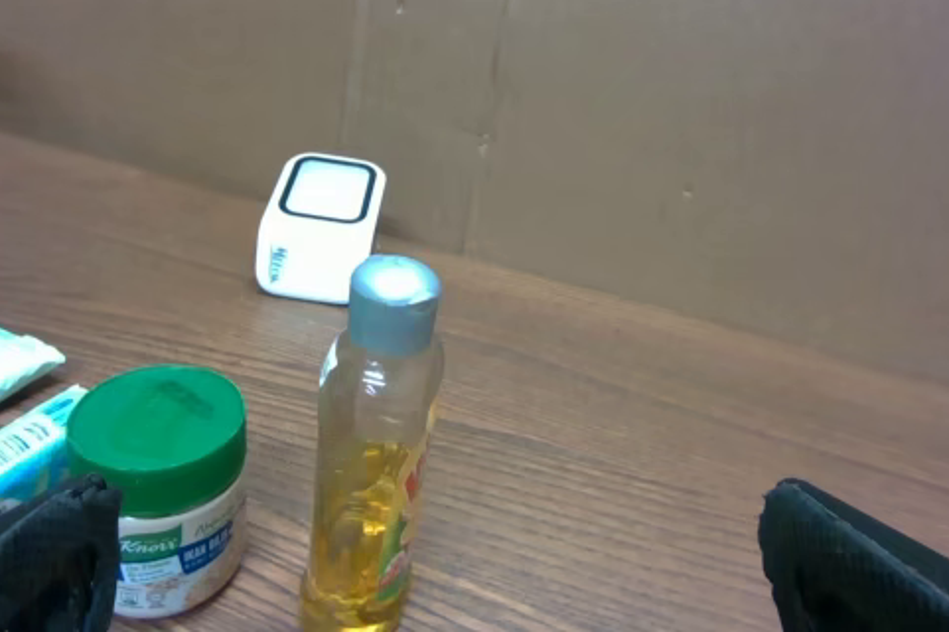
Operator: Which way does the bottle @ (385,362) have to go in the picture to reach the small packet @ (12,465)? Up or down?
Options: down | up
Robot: down
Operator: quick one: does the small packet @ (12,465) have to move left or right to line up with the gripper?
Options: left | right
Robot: right
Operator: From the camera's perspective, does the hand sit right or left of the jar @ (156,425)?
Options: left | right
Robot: right
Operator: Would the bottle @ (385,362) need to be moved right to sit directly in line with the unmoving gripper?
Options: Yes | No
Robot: Yes
